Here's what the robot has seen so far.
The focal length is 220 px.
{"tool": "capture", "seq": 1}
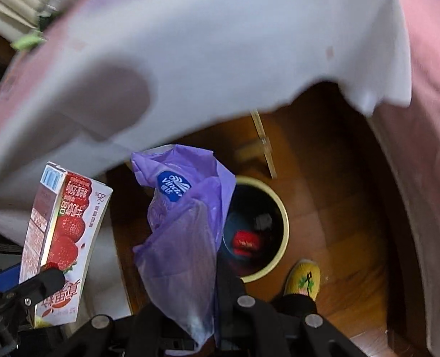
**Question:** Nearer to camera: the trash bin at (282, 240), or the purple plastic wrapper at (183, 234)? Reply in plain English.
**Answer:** I'd say the purple plastic wrapper.

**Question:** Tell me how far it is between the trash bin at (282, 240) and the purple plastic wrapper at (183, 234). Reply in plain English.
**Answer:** 0.399 m or so.

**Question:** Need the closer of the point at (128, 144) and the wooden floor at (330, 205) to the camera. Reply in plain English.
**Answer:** The point at (128, 144), it seems.

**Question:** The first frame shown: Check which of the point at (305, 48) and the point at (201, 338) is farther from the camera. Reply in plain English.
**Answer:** The point at (305, 48), it's more distant.

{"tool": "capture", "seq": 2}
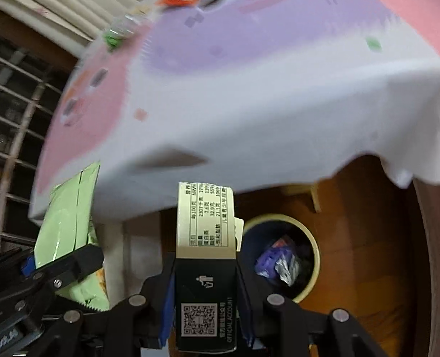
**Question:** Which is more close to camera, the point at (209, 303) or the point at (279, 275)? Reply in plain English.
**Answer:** I'd say the point at (209, 303).

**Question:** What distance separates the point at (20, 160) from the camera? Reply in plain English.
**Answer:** Approximately 0.475 m.

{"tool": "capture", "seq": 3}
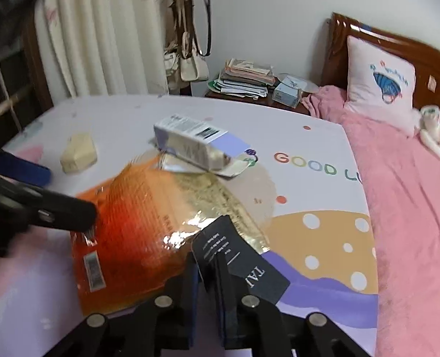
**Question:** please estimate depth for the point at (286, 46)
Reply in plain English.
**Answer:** The depth is 0.959 m.

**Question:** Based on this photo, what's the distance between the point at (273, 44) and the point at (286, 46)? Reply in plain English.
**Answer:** approx 0.062 m

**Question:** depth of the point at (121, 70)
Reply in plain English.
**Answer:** Its depth is about 0.580 m.

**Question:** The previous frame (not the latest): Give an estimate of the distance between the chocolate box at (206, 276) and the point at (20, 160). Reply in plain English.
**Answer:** Roughly 0.725 m.

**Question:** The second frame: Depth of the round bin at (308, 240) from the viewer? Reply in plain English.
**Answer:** 0.475 m from the camera.

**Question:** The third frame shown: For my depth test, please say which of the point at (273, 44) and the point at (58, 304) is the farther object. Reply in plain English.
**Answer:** The point at (273, 44) is farther.

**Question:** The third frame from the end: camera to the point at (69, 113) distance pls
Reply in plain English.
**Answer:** The depth is 0.151 m.

